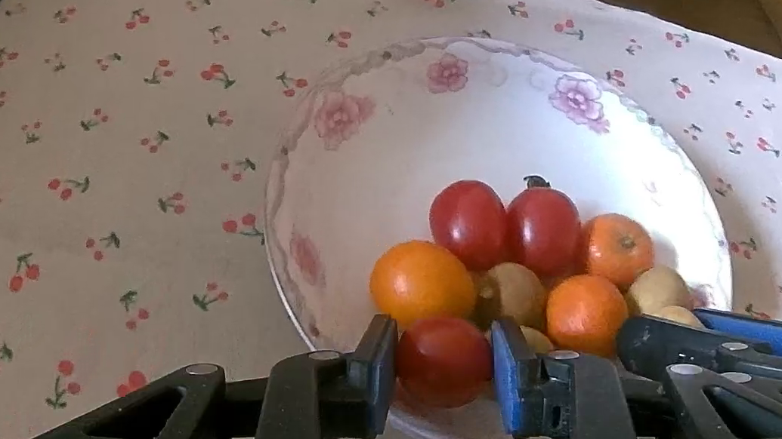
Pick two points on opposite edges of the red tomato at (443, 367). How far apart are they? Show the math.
Real size ≈ 2.5 cm
Endpoints: (442, 317), (445, 407)
Size in pixels = sqrt((445 - 442)^2 + (407 - 317)^2) = 90 px
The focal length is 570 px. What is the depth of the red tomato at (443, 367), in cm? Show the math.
Depth = focal length * real size / size in pixels = 570 * 2.5 / 90 = 15.8 cm
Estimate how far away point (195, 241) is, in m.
0.203
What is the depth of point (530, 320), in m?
0.191
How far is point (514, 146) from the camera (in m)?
0.259
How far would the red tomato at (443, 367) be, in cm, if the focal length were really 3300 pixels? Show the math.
Depth = focal length * real size / size in pixels = 3300 * 2.5 / 90 = 91.7 cm
